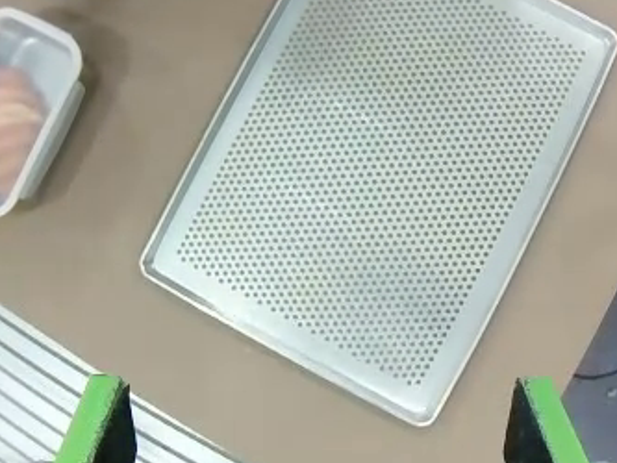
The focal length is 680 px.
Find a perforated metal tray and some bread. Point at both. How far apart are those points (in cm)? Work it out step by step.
Perforated metal tray: pixel (365, 187), depth ≈ 60.9 cm
Bread: pixel (12, 119), depth ≈ 61.6 cm
Difference across the image ≈ 35.3 cm
Depth difference = 61.6 − 60.9 = 0.7 cm
Distance = √(difference across the image² + depth difference²) = √(35.3² + 0.7²) = 35.3 cm
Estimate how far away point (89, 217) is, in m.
0.640
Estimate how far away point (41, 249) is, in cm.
64.3
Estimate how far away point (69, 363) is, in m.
0.773
